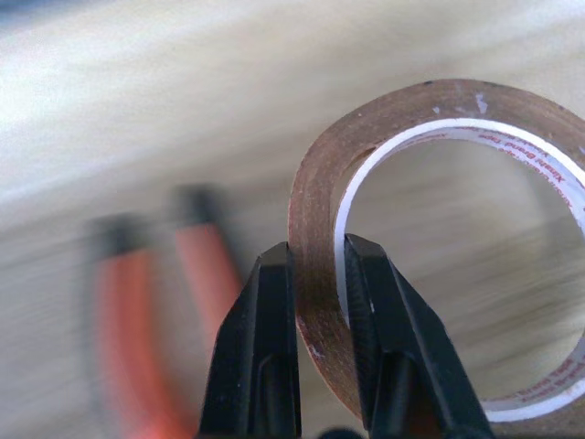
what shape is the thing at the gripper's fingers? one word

Ring

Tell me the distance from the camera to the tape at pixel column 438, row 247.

120 millimeters.

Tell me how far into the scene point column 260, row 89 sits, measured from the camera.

134 millimeters.

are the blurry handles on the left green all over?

No, they're orange-red with dark parts.

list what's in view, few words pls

tape roll, black gripper fingers, blurry orange-red handles, wood-look surface

